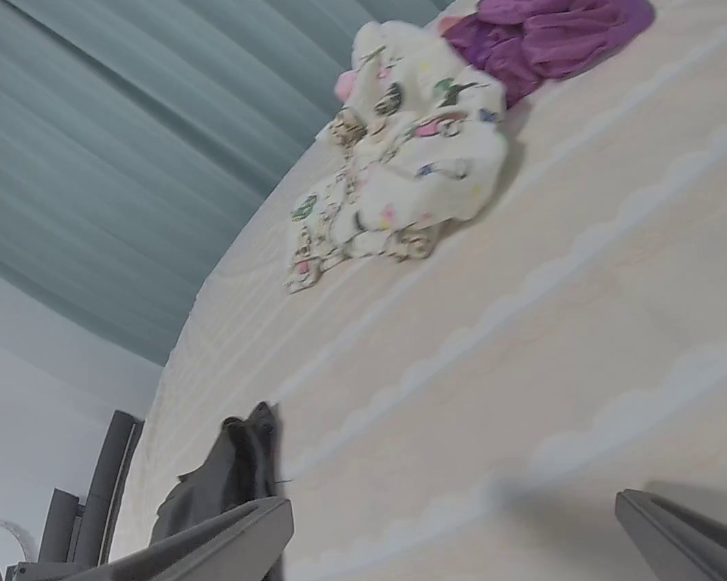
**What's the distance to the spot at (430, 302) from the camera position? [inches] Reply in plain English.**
It's 8.5 in away.

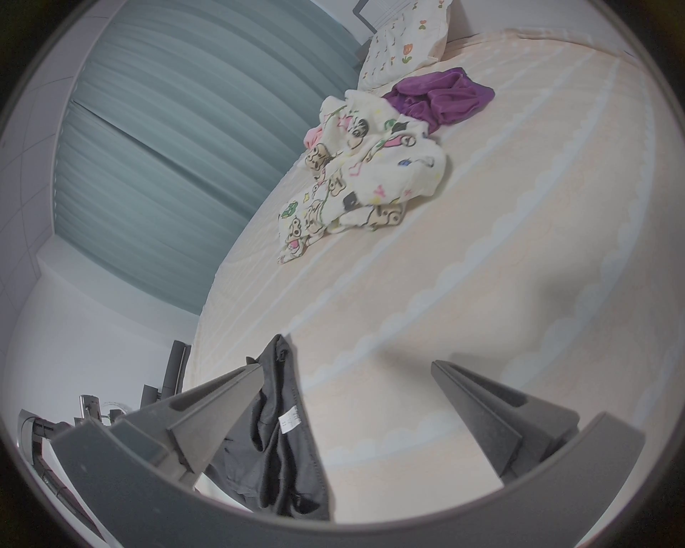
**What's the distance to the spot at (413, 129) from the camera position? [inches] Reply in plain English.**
It's 6.8 in away.

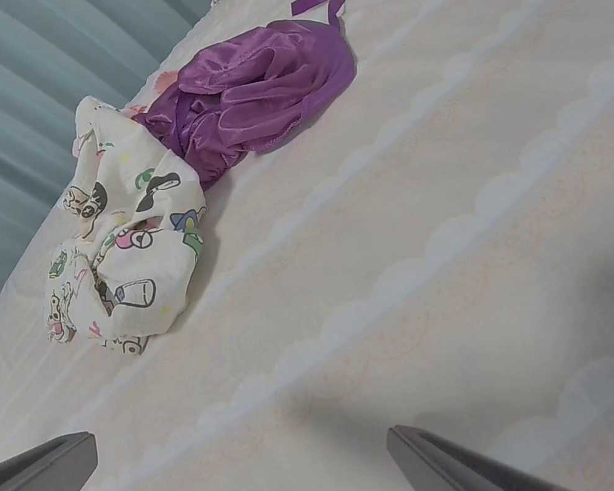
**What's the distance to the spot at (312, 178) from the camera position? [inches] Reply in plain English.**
It's 8.1 in away.

